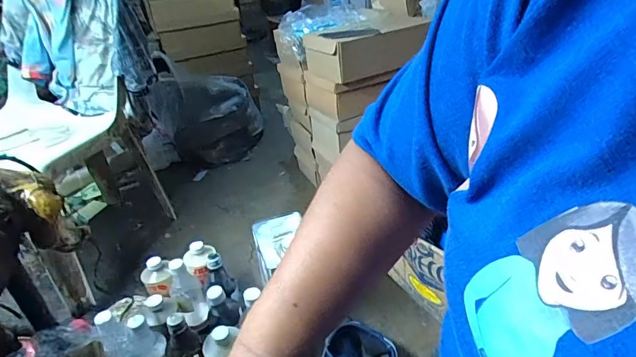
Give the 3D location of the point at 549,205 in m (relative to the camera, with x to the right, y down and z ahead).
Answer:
(0.089, 0.010, 0.161)

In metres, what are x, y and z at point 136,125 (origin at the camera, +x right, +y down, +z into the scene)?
(-0.483, -0.141, 1.114)

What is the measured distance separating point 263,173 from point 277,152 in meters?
0.110

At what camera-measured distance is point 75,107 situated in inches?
44.75

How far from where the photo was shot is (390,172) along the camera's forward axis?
31.1 centimetres

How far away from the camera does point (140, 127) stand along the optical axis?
1.129 meters

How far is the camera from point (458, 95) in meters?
0.230

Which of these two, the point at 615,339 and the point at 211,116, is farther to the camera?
the point at 211,116

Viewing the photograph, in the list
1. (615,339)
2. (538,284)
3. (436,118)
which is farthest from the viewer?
(436,118)

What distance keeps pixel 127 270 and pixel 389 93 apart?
1003mm

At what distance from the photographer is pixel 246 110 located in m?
1.625

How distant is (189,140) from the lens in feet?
5.170

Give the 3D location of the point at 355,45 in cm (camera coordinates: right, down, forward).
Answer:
(8.7, -31.3, 98.7)

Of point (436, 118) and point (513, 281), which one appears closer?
point (513, 281)

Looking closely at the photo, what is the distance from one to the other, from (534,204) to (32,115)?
1.255m

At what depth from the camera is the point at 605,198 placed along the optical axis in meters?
0.150

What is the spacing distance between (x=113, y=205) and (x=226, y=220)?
41.1 cm

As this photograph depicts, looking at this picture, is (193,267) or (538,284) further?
(193,267)

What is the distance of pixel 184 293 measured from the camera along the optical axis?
2.857 ft

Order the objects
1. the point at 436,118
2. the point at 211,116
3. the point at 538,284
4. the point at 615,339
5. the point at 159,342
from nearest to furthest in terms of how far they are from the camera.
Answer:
the point at 615,339 < the point at 538,284 < the point at 436,118 < the point at 159,342 < the point at 211,116

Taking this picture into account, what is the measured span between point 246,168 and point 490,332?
145.0cm

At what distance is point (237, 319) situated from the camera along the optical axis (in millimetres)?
814

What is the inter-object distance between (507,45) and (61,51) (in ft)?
3.917
